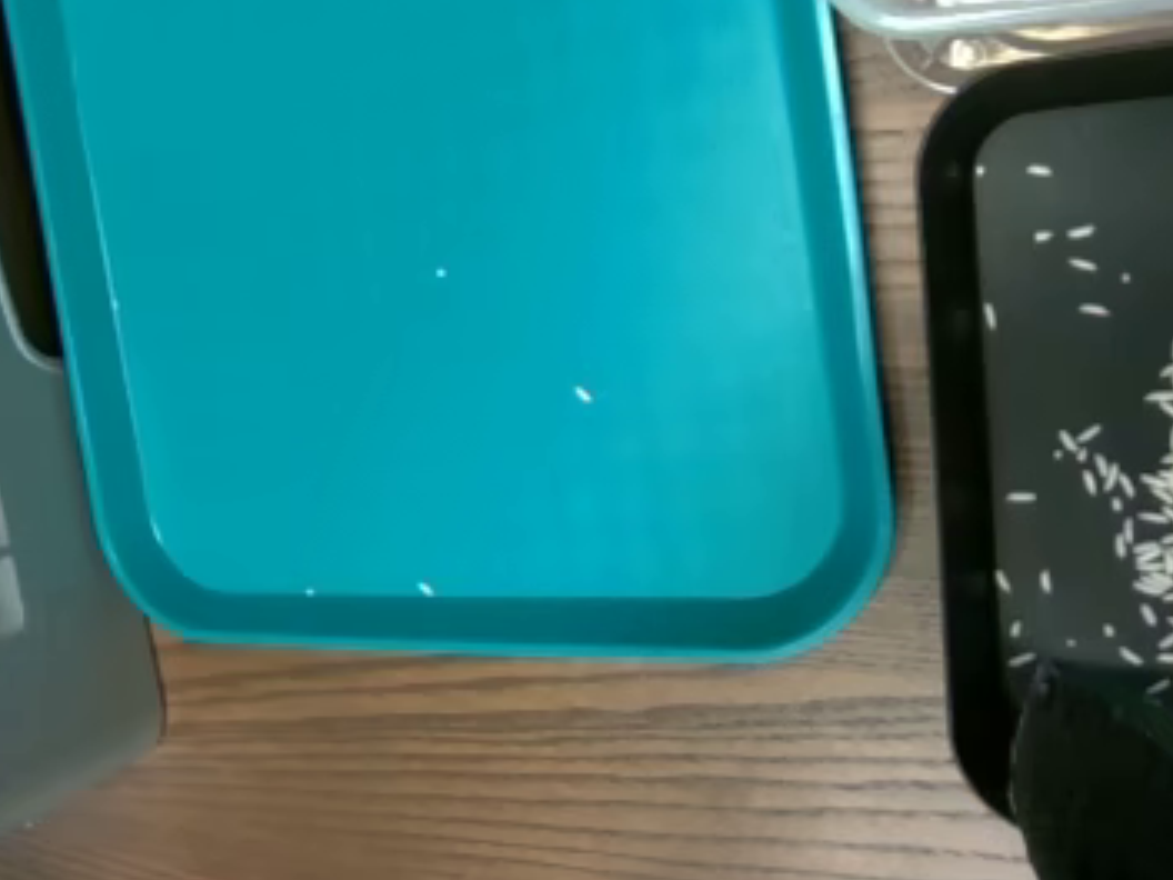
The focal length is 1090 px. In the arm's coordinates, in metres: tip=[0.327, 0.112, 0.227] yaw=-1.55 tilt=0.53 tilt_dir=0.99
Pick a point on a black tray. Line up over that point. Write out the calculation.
Black tray: pixel (1144, 121)
Spot straight below the gripper: (852, 345)
Gap right in the picture ≈ 0.065 m
Gap up in the picture ≈ 0.059 m
Picture right, in the arm's axes = (cos(yaw), sin(yaw)) = (cos(-1.55), sin(-1.55)) = (0.021, -1.000)
Picture up, in the arm's axes = (-sin(yaw), cos(yaw)) = (1.000, 0.021)
Move = gap right × picture right + gap up × picture up = 0.065 × (0.021, -1.000) + 0.059 × (1.000, 0.021) = (0.060, -0.064) m
Goal = tip + move = (0.327, 0.112) + (0.060, -0.064) = (0.387, 0.048) m
Length of the move = √(0.060² + (-0.064)²) = 0.088 m
Lined up before moving (within 0.02 m)? 0.088 ≥ 0.02, so no
